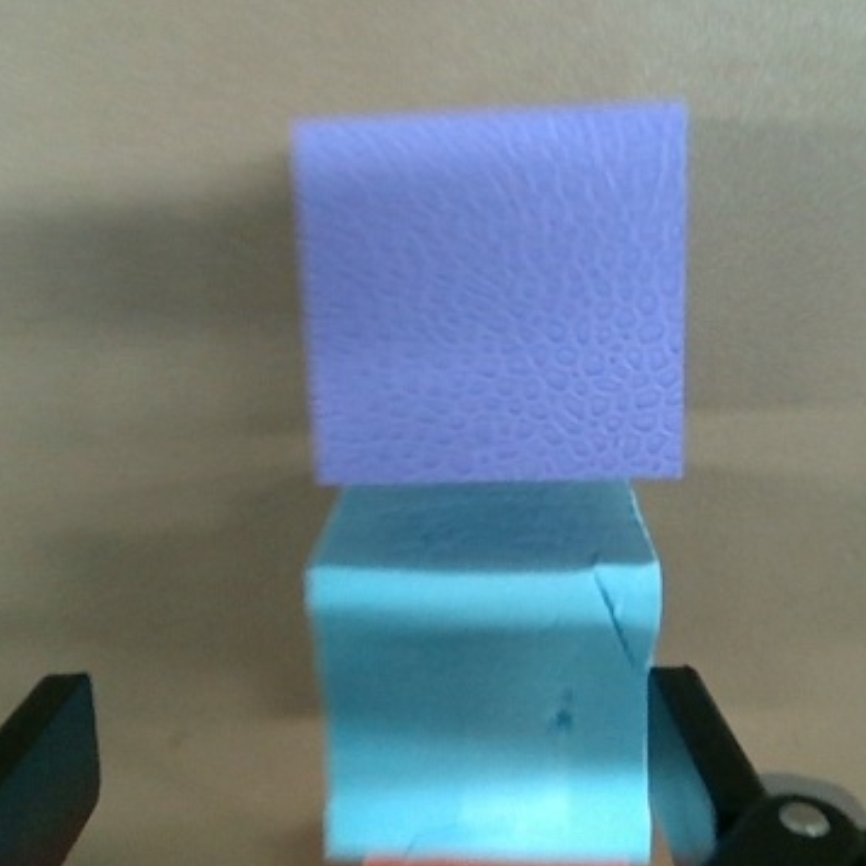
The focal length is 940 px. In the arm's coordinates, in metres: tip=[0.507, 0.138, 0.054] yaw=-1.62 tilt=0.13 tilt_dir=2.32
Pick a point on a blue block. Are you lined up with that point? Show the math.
Blue block: pixel (486, 614)
Where the gripper would land: (373, 692)
Error right in the image ≈ 0.019 m
Error up in the image ≈ 0.017 m
Image right, in the arm's axes = (cos(yaw), sin(yaw)) = (cos(-1.62), sin(-1.62)) = (-0.049, -0.999)
Image up, in the arm's axes = (-sin(yaw), cos(yaw)) = (0.999, -0.049)
Move = error right × image right + error up × image up = 0.019 × (-0.049, -0.999) + 0.017 × (0.999, -0.049) = (0.016, -0.020) m
Target = tip + move = (0.507, 0.138) + (0.016, -0.020) = (0.523, 0.118) m
Length of the move = √(0.016² + (-0.020)²) = 0.026 m
Lined up (within 0.02 m)? 0.026 ≥ 0.02, so no
